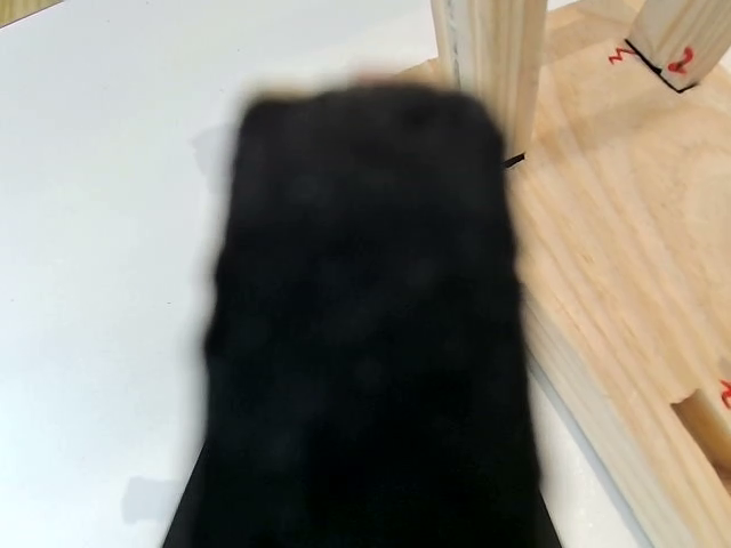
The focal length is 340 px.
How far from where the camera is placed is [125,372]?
13.7cm

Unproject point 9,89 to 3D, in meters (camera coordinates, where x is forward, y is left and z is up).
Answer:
(0.188, 0.199, 0.110)

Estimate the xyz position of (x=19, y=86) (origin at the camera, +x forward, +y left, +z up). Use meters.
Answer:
(0.189, 0.194, 0.112)

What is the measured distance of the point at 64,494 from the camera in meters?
0.124

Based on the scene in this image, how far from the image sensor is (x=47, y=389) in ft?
0.447

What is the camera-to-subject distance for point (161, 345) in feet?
0.461

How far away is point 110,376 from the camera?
13.7 cm

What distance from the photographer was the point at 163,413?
13.1 cm

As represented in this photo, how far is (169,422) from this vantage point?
0.130 metres

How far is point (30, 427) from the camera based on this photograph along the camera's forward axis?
13.2 cm

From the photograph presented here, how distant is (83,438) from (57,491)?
0.062 feet

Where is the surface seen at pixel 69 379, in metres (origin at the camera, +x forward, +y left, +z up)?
(0.138, 0.118, -0.038)

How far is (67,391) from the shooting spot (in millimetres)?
136
